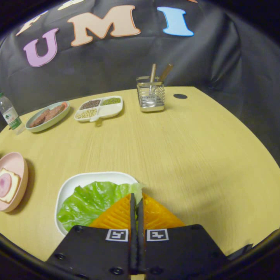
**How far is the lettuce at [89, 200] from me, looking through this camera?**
The lettuce at [89, 200] lies at roughly 14.5cm from the camera.

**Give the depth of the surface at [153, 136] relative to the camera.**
The surface at [153, 136] appears at a camera distance of 30.4cm.

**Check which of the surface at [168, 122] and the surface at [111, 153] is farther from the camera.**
Of the pair the surface at [168, 122] and the surface at [111, 153], the one farther out is the surface at [168, 122].

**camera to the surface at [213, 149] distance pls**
The surface at [213, 149] sits 25.3cm from the camera.

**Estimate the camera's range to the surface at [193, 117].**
Along the camera's viewing axis, the surface at [193, 117] is 36.3cm out.

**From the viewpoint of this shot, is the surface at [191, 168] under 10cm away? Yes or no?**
no

